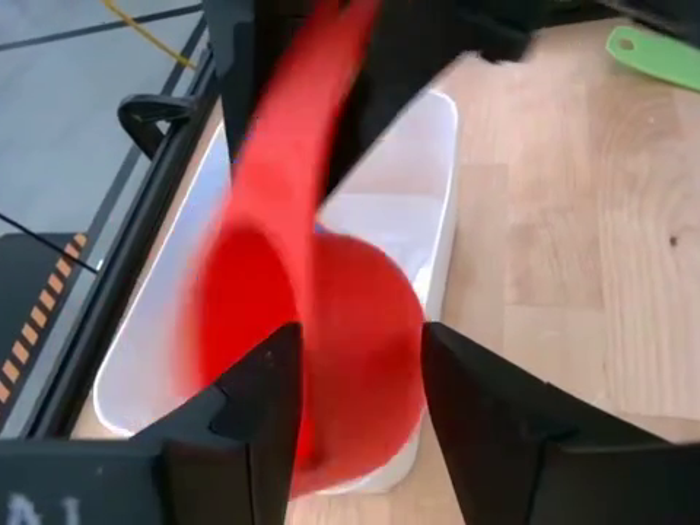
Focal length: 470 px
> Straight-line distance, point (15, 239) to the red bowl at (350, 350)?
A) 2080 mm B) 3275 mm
A
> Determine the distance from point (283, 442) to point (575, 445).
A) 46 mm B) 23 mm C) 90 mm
A
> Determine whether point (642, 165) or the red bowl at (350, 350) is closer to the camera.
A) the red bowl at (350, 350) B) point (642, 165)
A
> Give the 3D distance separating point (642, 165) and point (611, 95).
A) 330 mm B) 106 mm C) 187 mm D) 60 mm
D
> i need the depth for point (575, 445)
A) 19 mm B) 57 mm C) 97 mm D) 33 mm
B
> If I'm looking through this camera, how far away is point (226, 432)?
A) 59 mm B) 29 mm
A
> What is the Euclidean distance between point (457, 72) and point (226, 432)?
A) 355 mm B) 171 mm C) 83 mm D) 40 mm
A
